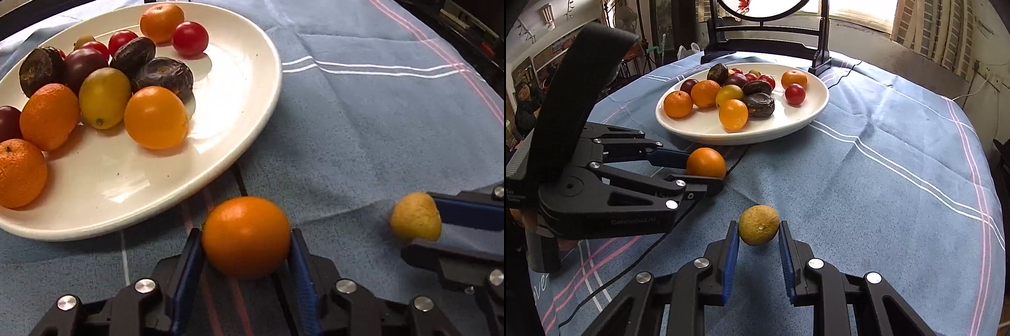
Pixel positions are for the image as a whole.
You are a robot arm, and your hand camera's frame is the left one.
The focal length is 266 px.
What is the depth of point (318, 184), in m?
0.148
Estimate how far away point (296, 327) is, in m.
0.107
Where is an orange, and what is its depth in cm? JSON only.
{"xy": [246, 237], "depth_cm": 10.0}
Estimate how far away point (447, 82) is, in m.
0.232
